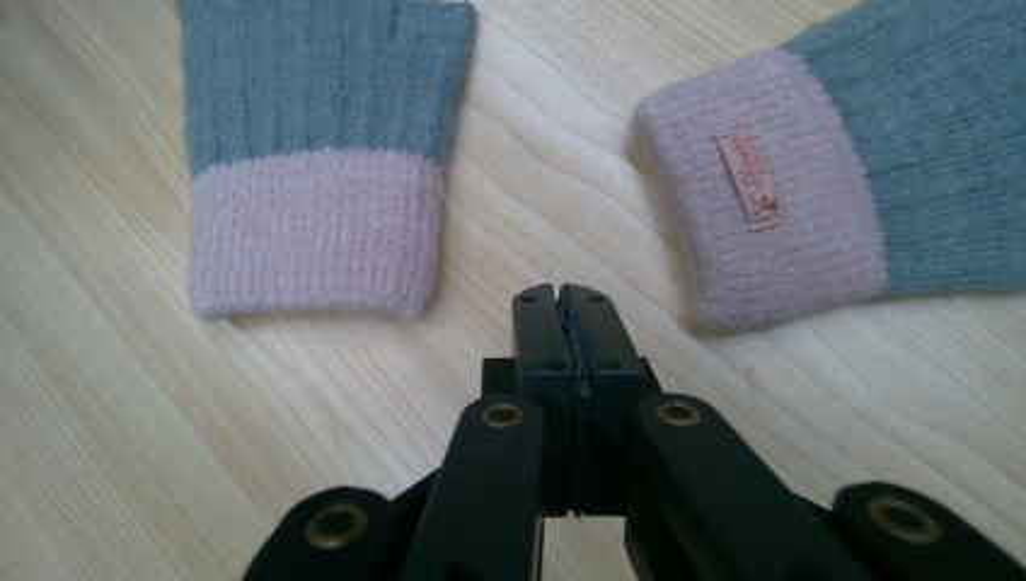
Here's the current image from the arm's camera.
Query: Is the labelled pink cuff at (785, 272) too wide relative to a 30 millimeters gripper opening?
Result: yes
Query: Which way in the image, up or down, should the robot move the sock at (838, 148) to put it at the labelled pink cuff?
Result: down
Query: To reach the small pink label in this image, which way should the labelled pink cuff go vertically?
Result: up
